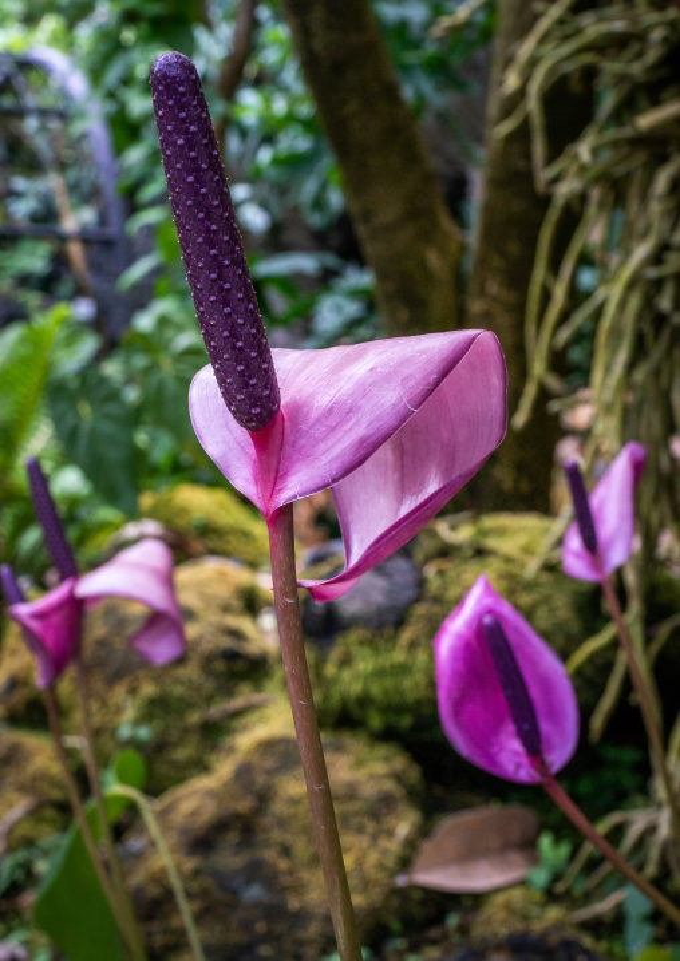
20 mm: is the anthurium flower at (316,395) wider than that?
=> Yes
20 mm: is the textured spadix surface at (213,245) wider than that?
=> No
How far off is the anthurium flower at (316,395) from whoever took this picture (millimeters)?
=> Approximately 194 mm
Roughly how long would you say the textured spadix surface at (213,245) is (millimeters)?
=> Approximately 64 mm
